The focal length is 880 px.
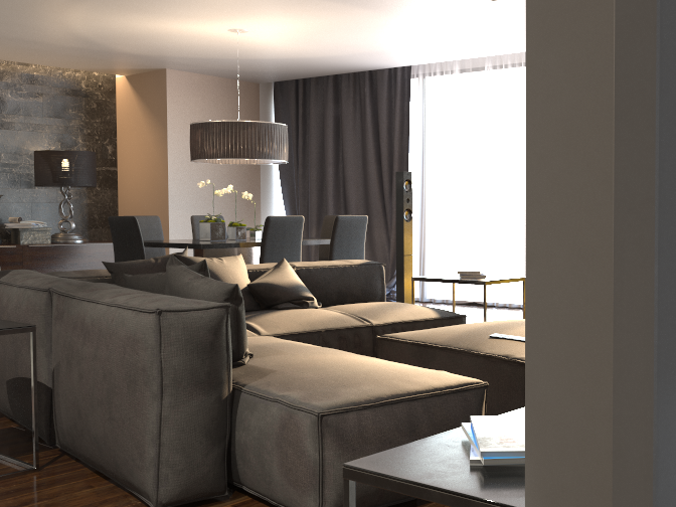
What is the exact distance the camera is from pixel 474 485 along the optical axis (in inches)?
53.4

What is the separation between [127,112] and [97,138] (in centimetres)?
44

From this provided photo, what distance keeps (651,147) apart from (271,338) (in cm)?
371

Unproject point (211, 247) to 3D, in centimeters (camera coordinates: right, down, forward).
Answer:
(-93, -4, 670)

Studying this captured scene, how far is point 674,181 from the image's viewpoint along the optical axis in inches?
20.9

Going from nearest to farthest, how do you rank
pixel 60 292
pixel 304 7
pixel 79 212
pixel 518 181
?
1. pixel 60 292
2. pixel 304 7
3. pixel 518 181
4. pixel 79 212

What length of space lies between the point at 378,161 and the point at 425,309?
4.84m

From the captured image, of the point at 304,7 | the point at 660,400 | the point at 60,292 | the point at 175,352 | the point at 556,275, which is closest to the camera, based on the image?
the point at 660,400

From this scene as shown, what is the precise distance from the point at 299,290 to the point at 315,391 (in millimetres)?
2172

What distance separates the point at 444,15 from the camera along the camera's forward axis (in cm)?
676

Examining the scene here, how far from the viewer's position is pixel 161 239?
8054 millimetres

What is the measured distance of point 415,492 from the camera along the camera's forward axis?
54.5 inches

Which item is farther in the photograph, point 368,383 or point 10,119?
point 10,119

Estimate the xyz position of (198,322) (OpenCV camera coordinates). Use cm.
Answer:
(-45, 23, 298)

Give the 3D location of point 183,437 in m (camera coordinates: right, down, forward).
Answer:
(-0.50, 0.60, 2.96)

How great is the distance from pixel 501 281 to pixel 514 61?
4009 mm

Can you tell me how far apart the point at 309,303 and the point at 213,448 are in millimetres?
2041

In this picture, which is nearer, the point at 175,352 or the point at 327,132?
the point at 175,352

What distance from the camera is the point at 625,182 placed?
1.74 feet

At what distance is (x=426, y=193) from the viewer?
9563 mm

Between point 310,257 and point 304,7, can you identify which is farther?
point 310,257

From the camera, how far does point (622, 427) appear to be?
1.76 ft

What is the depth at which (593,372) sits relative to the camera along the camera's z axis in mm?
902
